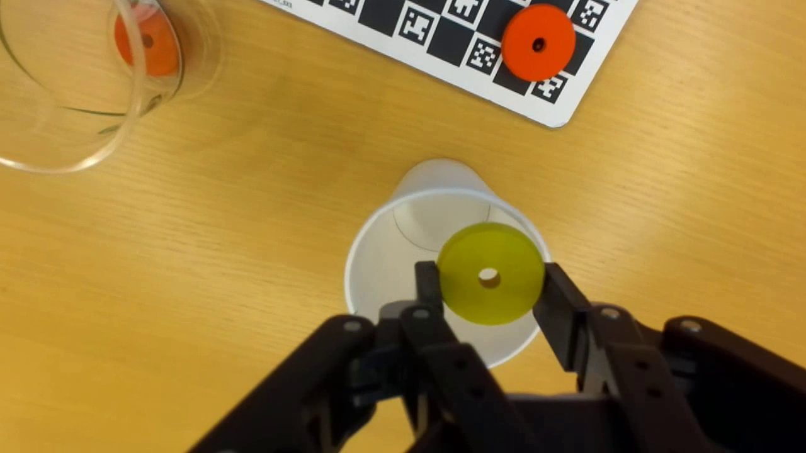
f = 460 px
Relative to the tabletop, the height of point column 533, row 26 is 1.9 cm.
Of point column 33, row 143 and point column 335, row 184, point column 33, row 143 is higher.
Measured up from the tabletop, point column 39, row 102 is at 6.3 cm.
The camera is 27.9 cm above the tabletop.
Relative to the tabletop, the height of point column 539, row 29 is 1.9 cm.
